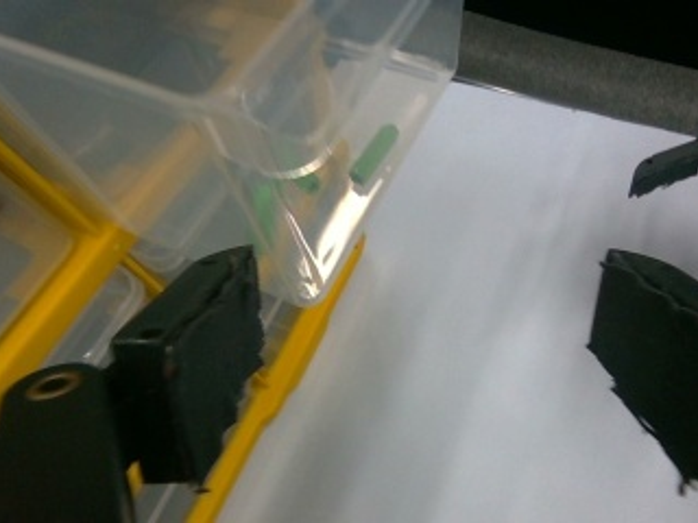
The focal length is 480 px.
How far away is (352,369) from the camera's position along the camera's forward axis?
1.147ft

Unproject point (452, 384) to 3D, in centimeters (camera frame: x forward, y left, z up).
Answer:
(33.4, -7.4, -8.8)

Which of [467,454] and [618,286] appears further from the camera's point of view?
[467,454]

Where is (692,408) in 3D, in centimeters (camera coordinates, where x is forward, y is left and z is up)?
(6.9, -5.3, -2.3)

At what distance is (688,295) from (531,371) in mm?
276

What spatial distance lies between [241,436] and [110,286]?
178mm

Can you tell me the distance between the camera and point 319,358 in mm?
357

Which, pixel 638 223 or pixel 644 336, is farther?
pixel 638 223

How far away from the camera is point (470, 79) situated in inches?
53.26

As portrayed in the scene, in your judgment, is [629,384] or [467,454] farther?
[467,454]

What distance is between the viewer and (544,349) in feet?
1.101

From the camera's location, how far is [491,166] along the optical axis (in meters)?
0.421

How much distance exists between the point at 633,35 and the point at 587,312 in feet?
3.662

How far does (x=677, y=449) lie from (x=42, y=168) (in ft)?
0.518

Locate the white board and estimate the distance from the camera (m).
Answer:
[487,284], 0.367 m

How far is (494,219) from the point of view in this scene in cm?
39.4

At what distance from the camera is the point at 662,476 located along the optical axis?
0.286 metres

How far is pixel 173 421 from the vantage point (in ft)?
0.222
